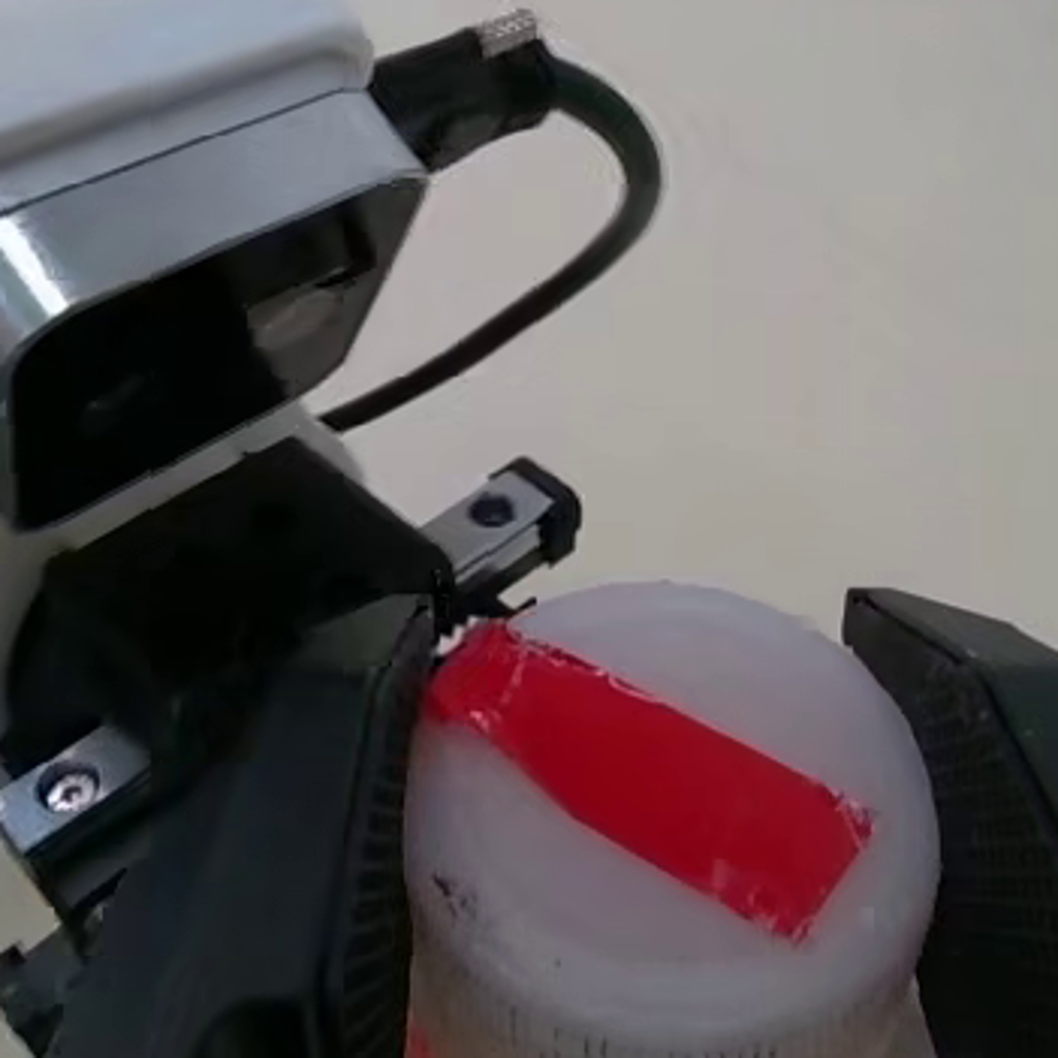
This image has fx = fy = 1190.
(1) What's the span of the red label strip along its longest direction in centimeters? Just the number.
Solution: 3.1
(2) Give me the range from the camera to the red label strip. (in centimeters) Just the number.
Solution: 7.5
